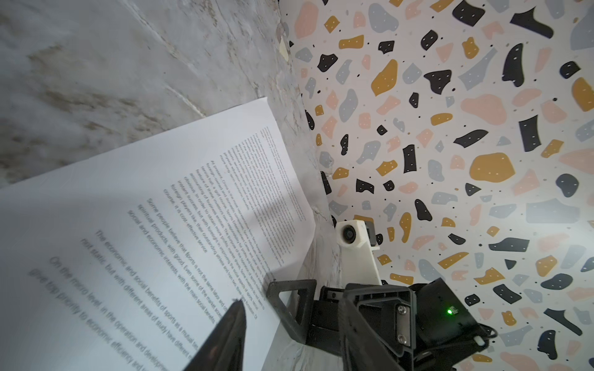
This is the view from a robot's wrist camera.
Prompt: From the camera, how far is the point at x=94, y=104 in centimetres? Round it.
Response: 12

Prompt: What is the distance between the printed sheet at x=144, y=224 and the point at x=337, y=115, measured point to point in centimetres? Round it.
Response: 43

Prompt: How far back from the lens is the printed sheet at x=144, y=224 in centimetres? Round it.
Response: 13

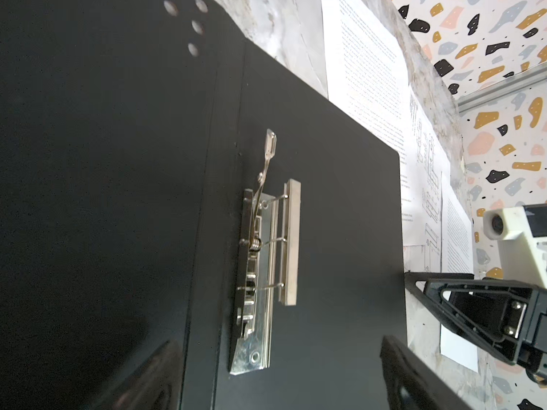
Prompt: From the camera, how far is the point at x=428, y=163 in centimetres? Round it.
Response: 41

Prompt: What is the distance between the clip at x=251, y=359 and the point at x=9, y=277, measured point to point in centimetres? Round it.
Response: 11

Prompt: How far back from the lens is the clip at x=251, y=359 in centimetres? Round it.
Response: 14

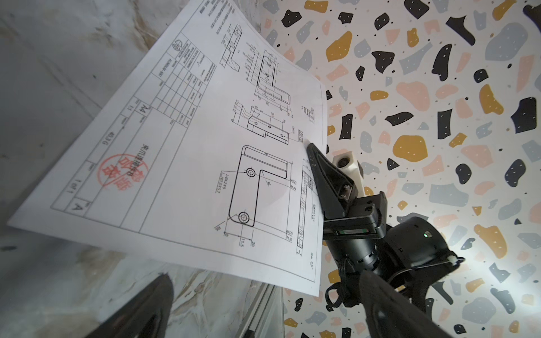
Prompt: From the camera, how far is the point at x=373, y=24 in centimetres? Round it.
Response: 38

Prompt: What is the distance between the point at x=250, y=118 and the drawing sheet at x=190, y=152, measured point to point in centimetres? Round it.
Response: 7

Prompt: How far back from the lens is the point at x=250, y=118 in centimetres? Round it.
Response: 19

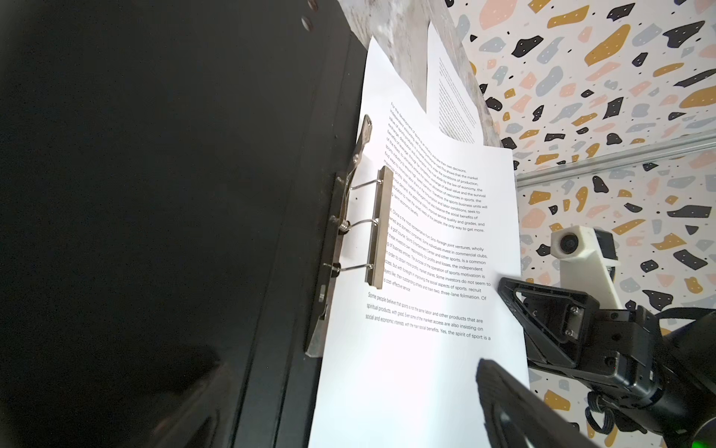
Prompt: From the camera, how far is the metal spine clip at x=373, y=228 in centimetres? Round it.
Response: 14

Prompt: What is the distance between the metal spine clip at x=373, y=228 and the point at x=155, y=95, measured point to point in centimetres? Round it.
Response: 11

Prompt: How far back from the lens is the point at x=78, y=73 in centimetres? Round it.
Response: 7

